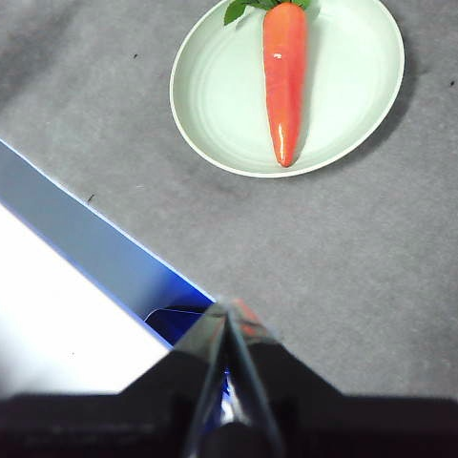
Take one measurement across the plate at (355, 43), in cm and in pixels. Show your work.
Real size: about 19.4 cm
Opposite edges: (170, 88), (399, 88)
Size in pixels = 399 - 170 = 229 px
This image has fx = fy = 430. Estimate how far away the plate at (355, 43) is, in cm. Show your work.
Distance from the camera = focal length * real size / size in pixels = 430 * 19.4 / 229 = 36.4 cm
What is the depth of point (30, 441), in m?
0.052
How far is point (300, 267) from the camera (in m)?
0.337
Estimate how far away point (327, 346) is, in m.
0.314
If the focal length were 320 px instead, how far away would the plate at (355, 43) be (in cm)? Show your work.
Distance from the camera = focal length * real size / size in pixels = 320 * 19.4 / 229 = 27.1 cm
